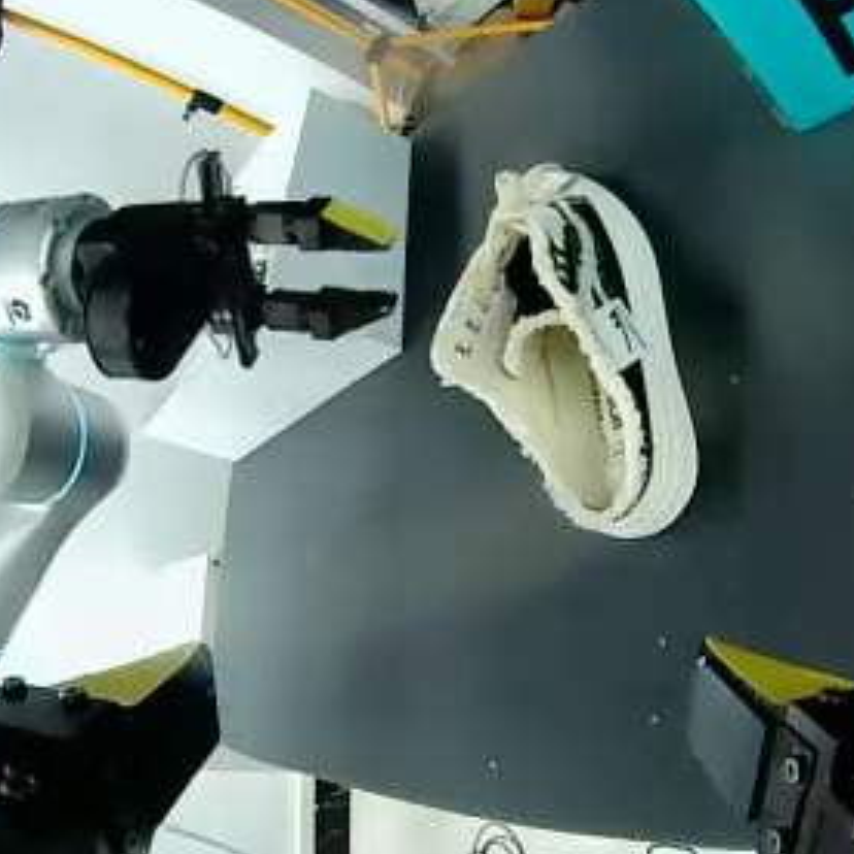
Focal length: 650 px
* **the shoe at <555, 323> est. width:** 12.8 centimeters.
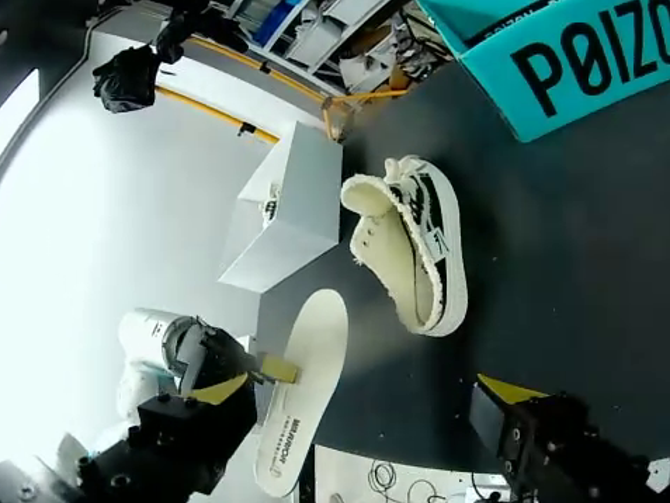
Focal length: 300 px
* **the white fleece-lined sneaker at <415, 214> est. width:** 13.2 centimeters.
